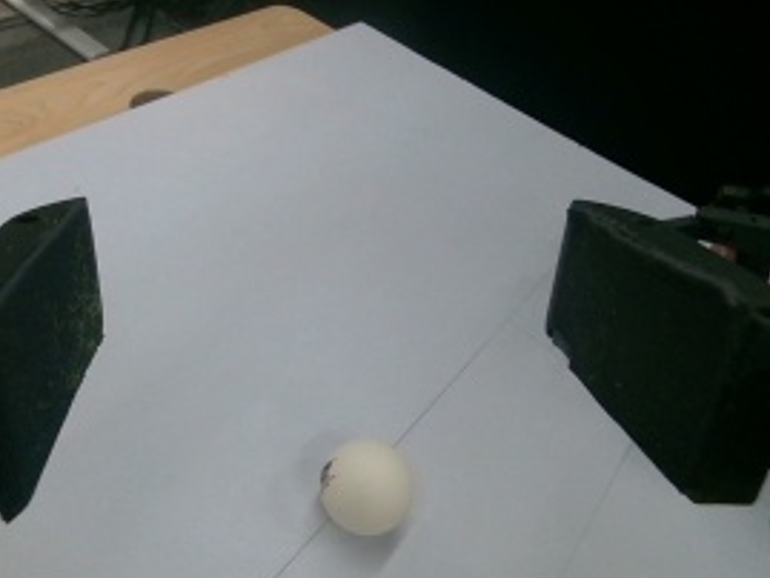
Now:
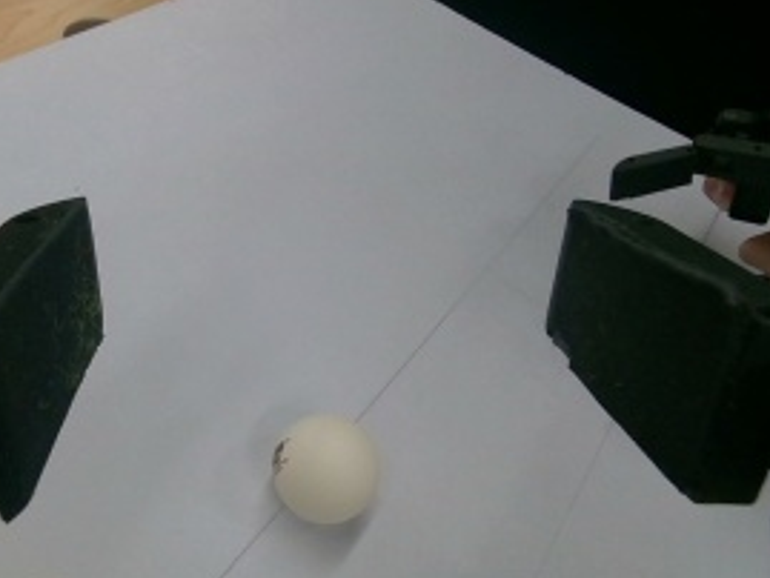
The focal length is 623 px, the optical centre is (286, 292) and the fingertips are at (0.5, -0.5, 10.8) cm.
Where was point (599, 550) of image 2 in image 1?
[613, 569]
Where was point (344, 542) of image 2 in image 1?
[382, 553]
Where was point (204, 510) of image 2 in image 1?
[259, 520]
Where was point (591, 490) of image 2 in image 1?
[605, 515]
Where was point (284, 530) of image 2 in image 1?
[329, 540]
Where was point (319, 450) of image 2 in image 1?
[361, 469]
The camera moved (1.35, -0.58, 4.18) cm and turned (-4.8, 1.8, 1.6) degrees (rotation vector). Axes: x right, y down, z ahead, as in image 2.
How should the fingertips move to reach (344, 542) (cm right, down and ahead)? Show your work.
Same point in image 1: (382, 553)
Lens distortion: small
Corrected for the turn = (382, 553) rotated by (4.8, -1.8, -1.6) degrees = (366, 490)
Disparity in y = 490 - 542 = -52 px
Pixels from centre = 490 - 292 = 198 px
Depth = (focal length * move down - pixels from centre * move ahead) / disparity = (623 * (-0.58) - 198 * 4.18) / (-52) = (-361.34 - 827.64) / (-52) = -1188.98 / (-52) = 22.9 cm
Right of the camera = (x - centre x) * depth / focal length = (344 - 286) * 22.9 / 623 = 2.1 cm
Down from the camera = (y - centre y) * depth / focal length = (542 - 292) * 22.9 / 623 = 9.2 cm
From the fingertips = (right, down, depth) - fingertips = (2.1, 9.2, 22.9) - (0.5, -0.5, 10.8) = (1.6, 9.7, 12.1) cm
If I closed now, would that point be between the fingertips? no
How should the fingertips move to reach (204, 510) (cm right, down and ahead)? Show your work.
Same point in image 1: (259, 520)
Lens distortion: small
Corrected for the turn = (259, 520) rotated by (4.8, -1.8, -1.6) degrees = (246, 464)
Disparity in y = 464 - 510 = -46 px
Pixels from centre = 464 - 292 = 172 px
Depth = (focal length * move down - pixels from centre * move ahead) / disparity = (623 * (-0.58) - 172 * 4.18) / (-46) = (-361.34 - 718.96) / (-46) = -1080.3 / (-46) = 23.5 cm
Right of the camera = (x - centre x) * depth / focal length = (204 - 286) * 23.5 / 623 = -3.1 cm
Down from the camera = (y - centre y) * depth / focal length = (510 - 292) * 23.5 / 623 = 8.2 cm
From the fingertips = (right, down, depth) - fingertips = (-3.1, 8.2, 23.5) - (0.5, -0.5, 10.8) = (-3.6, 8.7, 12.7) cm
If I closed now, would that point be between the fingertips? no
